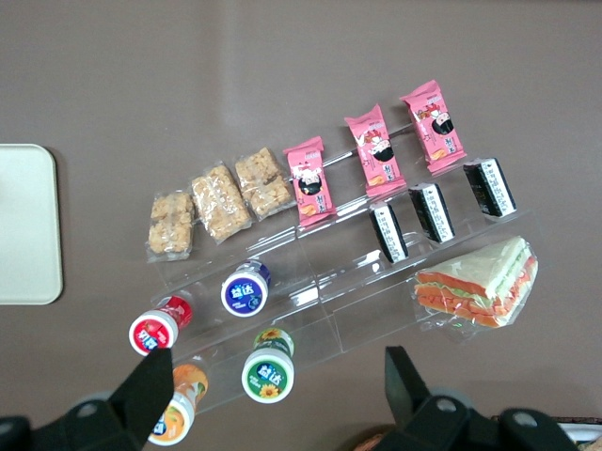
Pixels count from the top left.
Say whether the spot at pixel (388, 125) sits closer to the lens than the spot at pixel (492, 271) does.
1: Yes
2: No
=> 2
How far from the spot at pixel (315, 435) is the spot at pixel (388, 125)?
1: 103.3 centimetres
2: 54.5 centimetres
=> 2
Estimate how far from the lens the spot at pixel (227, 169) is.
1: 27.0 centimetres
2: 57.9 centimetres
=> 2
At what distance from the camera does the spot at pixel (392, 297) appear?
1: 60.8 centimetres
2: 15.9 centimetres
3: 119.0 centimetres
4: 31.1 centimetres
=> 1
Estimate the distance from the camera to the spot at pixel (308, 121).
1: 17.2 centimetres
2: 58.2 centimetres
3: 31.6 centimetres
=> 2
I want to know how far the spot at pixel (315, 435) is from the camera.
1: 33.6 centimetres
2: 63.2 centimetres
=> 2
